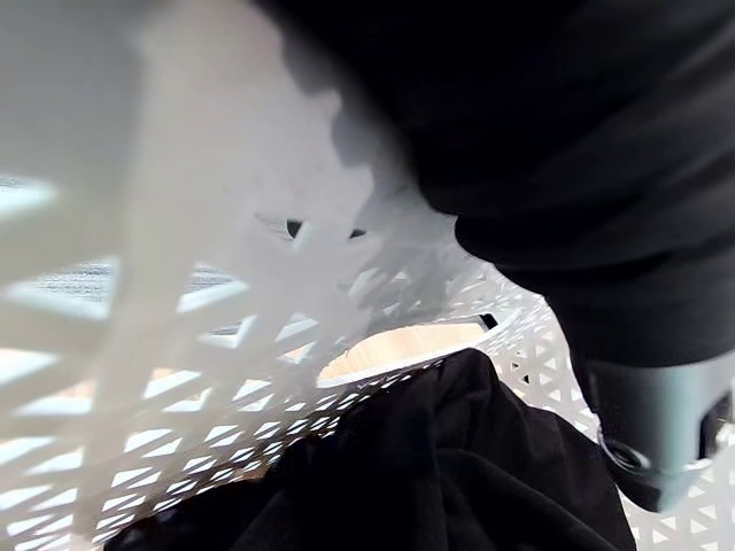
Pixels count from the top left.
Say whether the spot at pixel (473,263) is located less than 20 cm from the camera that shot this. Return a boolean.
true
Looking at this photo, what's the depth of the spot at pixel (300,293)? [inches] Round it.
around 3 in
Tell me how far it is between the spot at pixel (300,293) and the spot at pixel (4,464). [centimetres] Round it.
around 6 cm
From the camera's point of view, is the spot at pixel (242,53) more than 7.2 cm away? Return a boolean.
false
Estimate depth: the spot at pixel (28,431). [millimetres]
around 62 mm
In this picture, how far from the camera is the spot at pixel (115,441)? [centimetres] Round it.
around 8 cm
